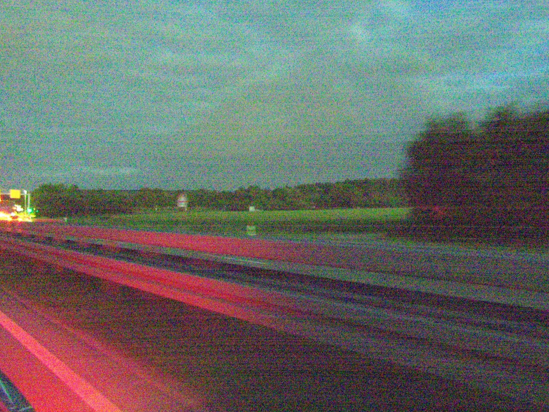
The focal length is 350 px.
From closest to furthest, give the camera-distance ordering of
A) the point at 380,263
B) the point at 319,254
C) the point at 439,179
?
1. the point at 380,263
2. the point at 319,254
3. the point at 439,179

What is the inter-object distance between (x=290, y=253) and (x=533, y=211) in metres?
11.4

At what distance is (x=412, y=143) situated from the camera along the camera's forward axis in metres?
19.6

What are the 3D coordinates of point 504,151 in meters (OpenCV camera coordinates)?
(11.92, -2.71, 18.16)

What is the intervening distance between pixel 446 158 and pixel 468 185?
172 centimetres

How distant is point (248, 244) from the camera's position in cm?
2098

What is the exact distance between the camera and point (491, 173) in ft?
56.0

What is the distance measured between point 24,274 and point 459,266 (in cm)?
1284

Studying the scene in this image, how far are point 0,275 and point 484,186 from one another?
19.3 metres

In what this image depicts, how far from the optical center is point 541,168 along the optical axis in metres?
16.2

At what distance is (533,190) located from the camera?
52.8 feet

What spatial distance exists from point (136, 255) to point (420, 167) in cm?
1461

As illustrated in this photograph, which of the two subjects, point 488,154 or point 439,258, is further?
point 488,154

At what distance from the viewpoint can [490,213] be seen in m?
17.5

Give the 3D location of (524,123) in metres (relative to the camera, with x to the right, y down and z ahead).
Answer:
(12.23, -3.93, 17.07)

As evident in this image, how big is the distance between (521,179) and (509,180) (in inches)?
22.1

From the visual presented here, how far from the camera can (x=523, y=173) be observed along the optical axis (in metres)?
16.3

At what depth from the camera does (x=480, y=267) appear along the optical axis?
1194 centimetres

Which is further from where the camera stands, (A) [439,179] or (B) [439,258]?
(A) [439,179]

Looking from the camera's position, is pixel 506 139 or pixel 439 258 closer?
pixel 439 258

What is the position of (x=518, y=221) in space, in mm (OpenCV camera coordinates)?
(11701, 737, 16826)

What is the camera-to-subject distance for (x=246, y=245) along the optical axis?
801 inches

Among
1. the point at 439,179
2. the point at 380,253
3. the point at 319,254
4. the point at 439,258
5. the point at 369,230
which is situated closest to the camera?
the point at 439,258
